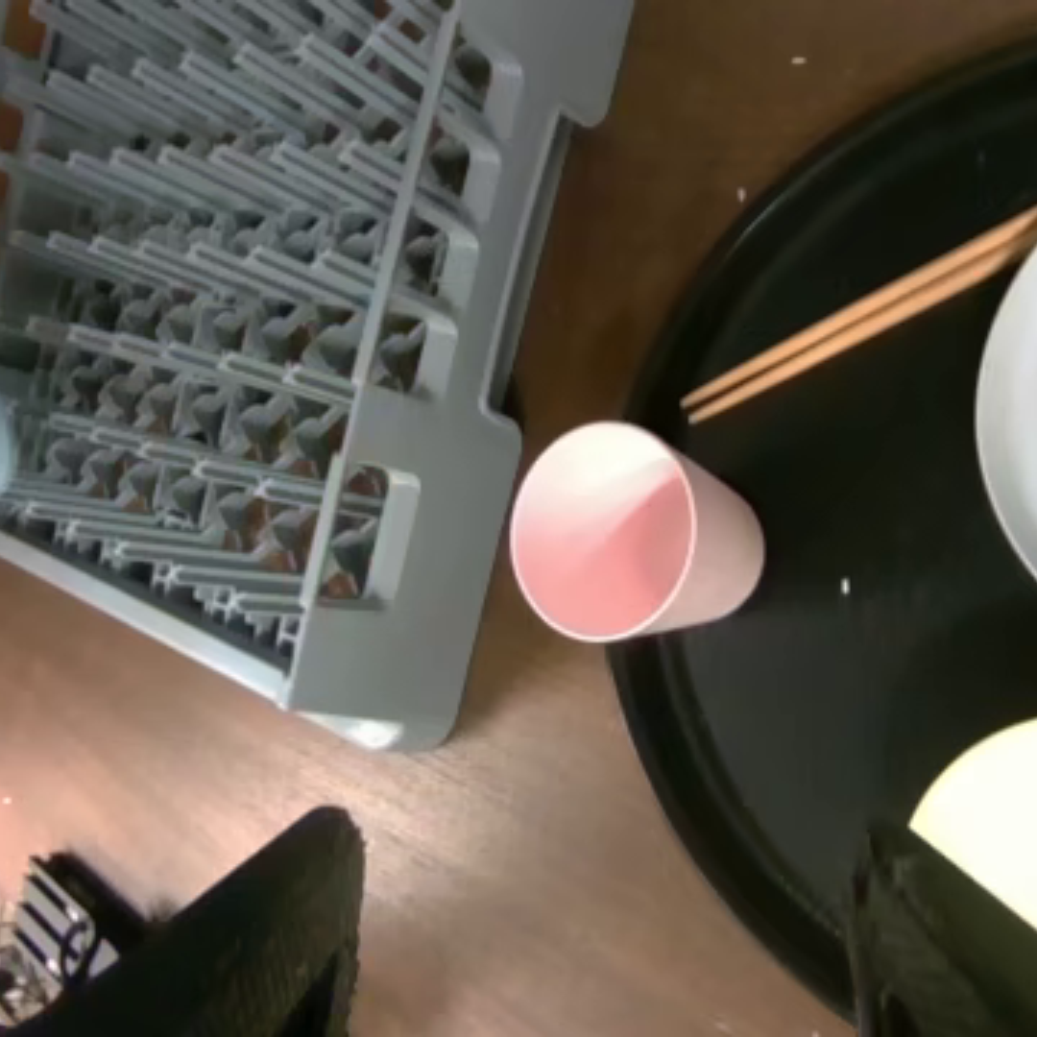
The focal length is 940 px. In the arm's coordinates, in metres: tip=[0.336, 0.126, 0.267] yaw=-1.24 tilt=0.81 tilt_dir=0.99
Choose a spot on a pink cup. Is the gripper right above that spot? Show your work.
Pink cup: pixel (635, 531)
Where the gripper would land: (1006, 743)
Gap right in the image ≈ -0.132 m
Gap up in the image ≈ 0.078 m
Image right, in the arm's axes = (cos(yaw), sin(yaw)) = (cos(-1.24), sin(-1.24)) = (0.325, -0.946)
Image up, in the arm's axes = (-sin(yaw), cos(yaw)) = (0.946, 0.325)
Move = gap right × image right + gap up × image up = -0.132 × (0.325, -0.946) + 0.078 × (0.946, 0.325) = (0.031, 0.150) m
Target = tip + move = (0.336, 0.126) + (0.031, 0.150) = (0.367, 0.276) m
Length of the move = √(0.031² + 0.150²) = 0.153 m
Lined up (within 0.02 m)? 0.153 ≥ 0.02, so no
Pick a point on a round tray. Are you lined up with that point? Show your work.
Round tray: pixel (807, 707)
Where the gripper would land: (1006, 743)
Gap right in the image ≈ -0.080 m
Gap up in the image ≈ 0.010 m
Image right, in the arm's axes = (cos(yaw), sin(yaw)) = (cos(-1.24), sin(-1.24)) = (0.325, -0.946)
Image up, in the arm's axes = (-sin(yaw), cos(yaw)) = (0.946, 0.325)
Move = gap right × image right + gap up × image up = -0.080 × (0.325, -0.946) + 0.010 × (0.946, 0.325) = (-0.017, 0.079) m
Target = tip + move = (0.336, 0.126) + (-0.017, 0.079) = (0.319, 0.205) m
Length of the move = √((-0.017)² + 0.079²) = 0.081 m
Lined up (within 0.02 m)? 0.081 ≥ 0.02, so no
